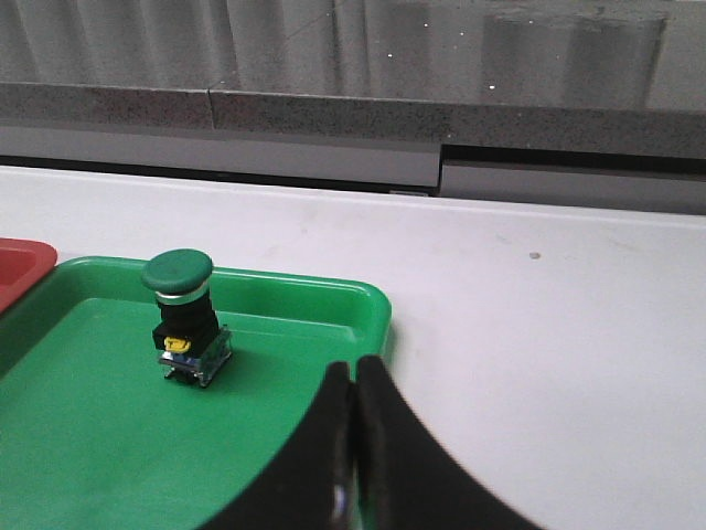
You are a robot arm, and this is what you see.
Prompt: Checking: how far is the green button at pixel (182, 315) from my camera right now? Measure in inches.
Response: 12.0 in or so.

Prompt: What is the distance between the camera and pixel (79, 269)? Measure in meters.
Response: About 0.404 m.

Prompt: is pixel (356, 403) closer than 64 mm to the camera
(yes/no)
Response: No.

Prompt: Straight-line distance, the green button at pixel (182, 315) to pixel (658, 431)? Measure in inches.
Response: Best guess: 10.7 in.

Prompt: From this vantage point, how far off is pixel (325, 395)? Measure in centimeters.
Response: I'd say 9.5 cm.

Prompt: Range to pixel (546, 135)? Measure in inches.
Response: 18.8 in.

